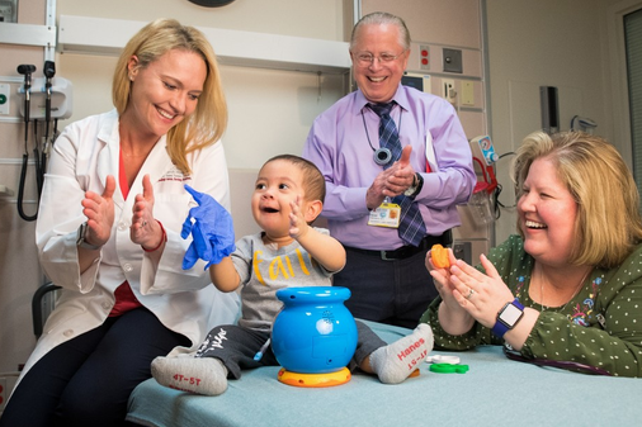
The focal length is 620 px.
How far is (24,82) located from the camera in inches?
110

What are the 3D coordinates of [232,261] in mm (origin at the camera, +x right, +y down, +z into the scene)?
(-231, 126, 1609)

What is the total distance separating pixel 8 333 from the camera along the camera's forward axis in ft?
9.15

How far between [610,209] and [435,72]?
2.46 metres

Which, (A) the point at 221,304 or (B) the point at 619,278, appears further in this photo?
(A) the point at 221,304

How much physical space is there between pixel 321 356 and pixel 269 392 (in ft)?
0.39

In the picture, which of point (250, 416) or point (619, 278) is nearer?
point (250, 416)

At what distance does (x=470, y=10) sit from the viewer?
3926mm

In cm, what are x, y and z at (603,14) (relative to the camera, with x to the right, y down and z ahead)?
(202, -144, 457)

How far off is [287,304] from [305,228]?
251 mm

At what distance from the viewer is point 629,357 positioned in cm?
131

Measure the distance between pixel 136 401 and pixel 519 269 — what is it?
1003 mm

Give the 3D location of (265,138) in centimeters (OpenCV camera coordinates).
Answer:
(-31, -42, 348)

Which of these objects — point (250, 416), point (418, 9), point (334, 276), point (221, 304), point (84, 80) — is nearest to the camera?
point (250, 416)

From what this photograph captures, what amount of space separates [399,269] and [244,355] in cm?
112

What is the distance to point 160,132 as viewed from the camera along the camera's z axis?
6.16ft

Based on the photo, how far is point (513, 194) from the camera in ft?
13.5

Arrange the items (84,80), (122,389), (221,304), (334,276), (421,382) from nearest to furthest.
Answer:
(421,382) → (122,389) → (221,304) → (334,276) → (84,80)

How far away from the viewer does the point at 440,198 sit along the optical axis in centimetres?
248

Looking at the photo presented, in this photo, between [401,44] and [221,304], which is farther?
[401,44]

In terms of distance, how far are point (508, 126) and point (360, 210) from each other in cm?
214

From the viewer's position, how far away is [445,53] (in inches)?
150

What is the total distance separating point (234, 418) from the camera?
3.46 ft
